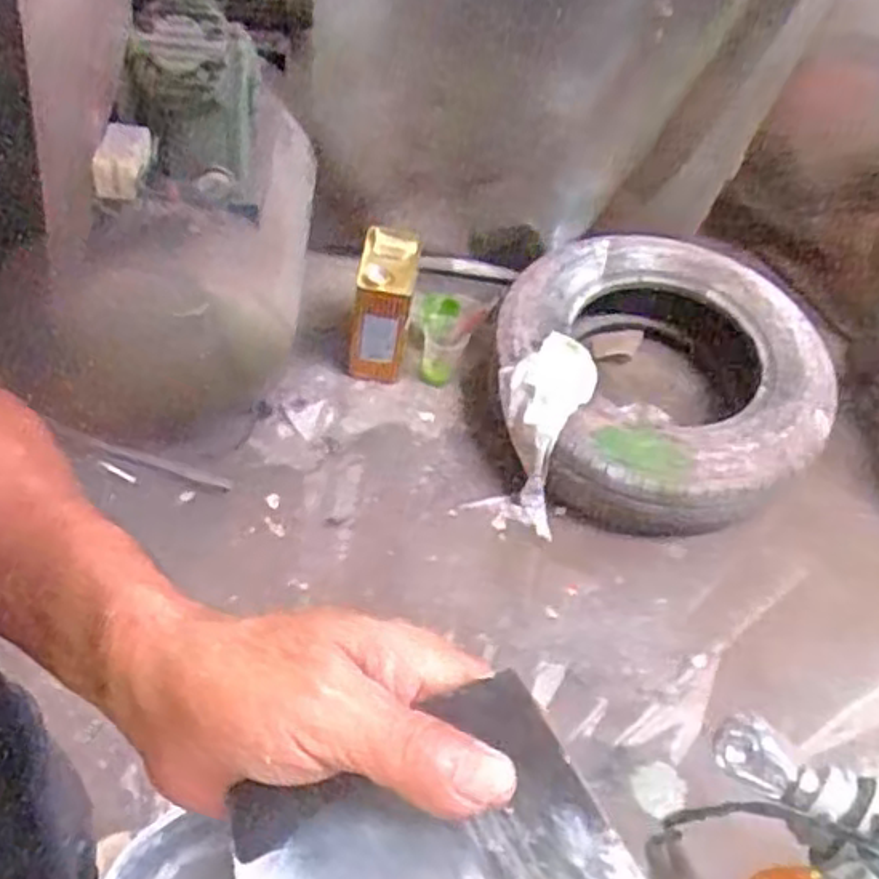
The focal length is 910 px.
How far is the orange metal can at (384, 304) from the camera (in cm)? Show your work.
Edges: (394, 232), (368, 381)
Actual span: about 28.3 cm
Apparent span = sqrt((394 - 368)^2 + (381 - 232)^2) = 151 px
Depth = focal length * actual span / apparent span = 910 * 28.3 / 151 = 170.5 cm
